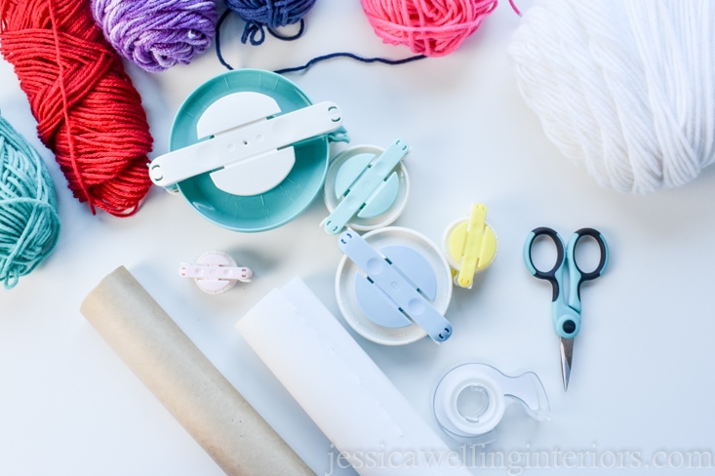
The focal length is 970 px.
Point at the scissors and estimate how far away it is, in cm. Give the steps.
Position in the image: (575, 278)
Edges: (567, 387), (573, 233)
Size in pixels = √((573 - 567)² + (387 - 233)²) = 154 px
Physical size ≈ 11.6 cm
Distance = focal length · physical size / size in pixels = 970 · 11.6 / 154 = 73.1 cm
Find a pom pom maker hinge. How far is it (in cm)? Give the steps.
Position in the image: (245, 142)
Edges: (149, 176), (340, 111)
Size in pixels = √((340 - 149)² + (176 - 111)²) = 202 px
Physical size ≈ 15.0 cm
Distance = focal length · physical size / size in pixels = 970 · 15.0 / 202 = 72.0 cm
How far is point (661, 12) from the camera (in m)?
0.663
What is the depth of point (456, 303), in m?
0.749
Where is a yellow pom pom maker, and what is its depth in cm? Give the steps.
Position in the image: (469, 246)
Edges: (460, 286), (479, 203)
Size in pixels = √((479 - 460)² + (286 - 203)²) = 85 px
Physical size ≈ 6.3 cm
Distance = focal length · physical size / size in pixels = 970 · 6.3 / 85 = 71.9 cm
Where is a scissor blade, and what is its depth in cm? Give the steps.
Position in the image: (566, 359)
Edges: (565, 390), (567, 337)
Size in pixels = √((567 - 565)² + (390 - 337)²) = 53 px
Physical size ≈ 4.0 cm
Distance = focal length · physical size / size in pixels = 970 · 4.0 / 53 = 73.2 cm
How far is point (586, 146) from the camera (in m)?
0.691
